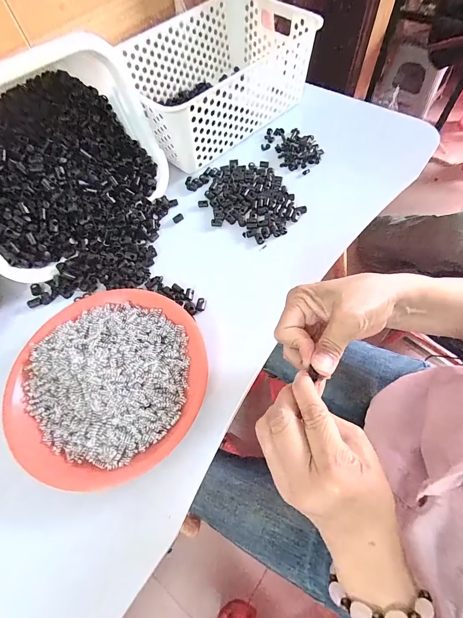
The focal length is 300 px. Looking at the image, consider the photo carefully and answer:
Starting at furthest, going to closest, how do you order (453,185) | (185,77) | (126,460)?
1. (453,185)
2. (185,77)
3. (126,460)

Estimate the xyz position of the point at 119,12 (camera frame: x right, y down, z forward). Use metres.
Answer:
(-0.168, -0.443, 0.438)

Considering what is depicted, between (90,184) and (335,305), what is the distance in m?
0.34

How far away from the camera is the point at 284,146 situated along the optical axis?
0.47m

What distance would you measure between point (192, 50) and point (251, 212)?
0.34 metres

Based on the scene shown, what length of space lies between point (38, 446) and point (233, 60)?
2.267ft

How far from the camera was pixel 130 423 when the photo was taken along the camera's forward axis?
279 mm

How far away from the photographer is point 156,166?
0.42 metres

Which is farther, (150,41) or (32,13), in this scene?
(150,41)

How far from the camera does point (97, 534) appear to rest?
26.1cm

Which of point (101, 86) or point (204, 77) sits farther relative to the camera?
point (204, 77)

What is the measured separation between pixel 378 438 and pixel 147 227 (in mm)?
386

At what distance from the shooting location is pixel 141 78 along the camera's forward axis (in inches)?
19.08

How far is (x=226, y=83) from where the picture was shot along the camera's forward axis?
15.17 inches

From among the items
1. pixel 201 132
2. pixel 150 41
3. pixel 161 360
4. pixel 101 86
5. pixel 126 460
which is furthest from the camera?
pixel 150 41

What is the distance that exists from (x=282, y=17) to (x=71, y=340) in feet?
1.89

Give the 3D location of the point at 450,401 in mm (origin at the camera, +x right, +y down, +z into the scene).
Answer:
(216, 91, 291)

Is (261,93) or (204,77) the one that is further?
(204,77)

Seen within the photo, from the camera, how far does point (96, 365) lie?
0.30 meters

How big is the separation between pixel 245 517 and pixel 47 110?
579 millimetres

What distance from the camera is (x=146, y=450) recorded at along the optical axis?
0.888ft

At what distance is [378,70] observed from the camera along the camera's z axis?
4.298 feet

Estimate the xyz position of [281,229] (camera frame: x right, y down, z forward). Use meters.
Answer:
(0.069, -0.110, 0.407)
